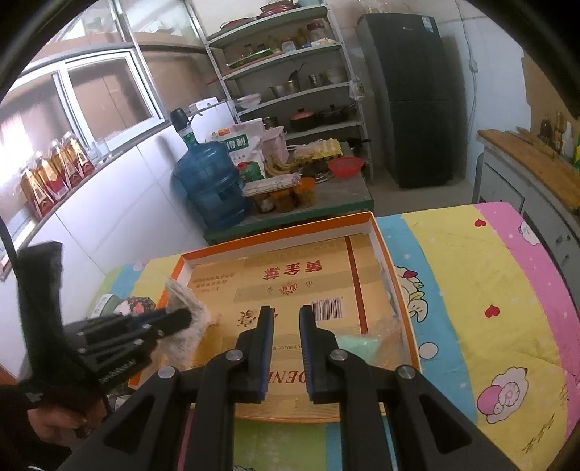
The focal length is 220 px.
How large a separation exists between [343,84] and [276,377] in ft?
6.048

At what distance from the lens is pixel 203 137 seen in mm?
1139

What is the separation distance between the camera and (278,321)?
0.743 ft

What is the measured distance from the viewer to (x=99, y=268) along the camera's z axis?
0.495 metres

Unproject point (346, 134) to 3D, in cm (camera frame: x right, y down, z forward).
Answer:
(51.4, -103.2, 169.0)

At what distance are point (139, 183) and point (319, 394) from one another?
0.905m

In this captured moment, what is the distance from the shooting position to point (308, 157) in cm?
119.9

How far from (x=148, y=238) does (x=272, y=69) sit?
5.860 feet

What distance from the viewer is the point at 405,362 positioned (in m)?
0.149

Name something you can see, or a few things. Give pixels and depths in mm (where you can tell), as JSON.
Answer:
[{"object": "colourful tablecloth", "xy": [489, 290]}, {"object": "bag", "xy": [366, 341], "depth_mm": 142}, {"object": "blue water jug", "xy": [210, 188]}, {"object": "dark fridge", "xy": [410, 98], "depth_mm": 1128}]

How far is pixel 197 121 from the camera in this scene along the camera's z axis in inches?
42.32

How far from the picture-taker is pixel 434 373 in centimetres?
13.9

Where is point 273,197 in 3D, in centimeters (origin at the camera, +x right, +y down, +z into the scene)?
(-6.0, -23.8, 92.5)

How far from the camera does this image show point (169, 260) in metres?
0.411

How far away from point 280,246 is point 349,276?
0.365 ft

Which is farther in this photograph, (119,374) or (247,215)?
(247,215)

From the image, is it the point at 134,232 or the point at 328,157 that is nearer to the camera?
the point at 134,232

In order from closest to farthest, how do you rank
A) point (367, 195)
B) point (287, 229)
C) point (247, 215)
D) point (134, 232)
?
point (287, 229)
point (134, 232)
point (367, 195)
point (247, 215)
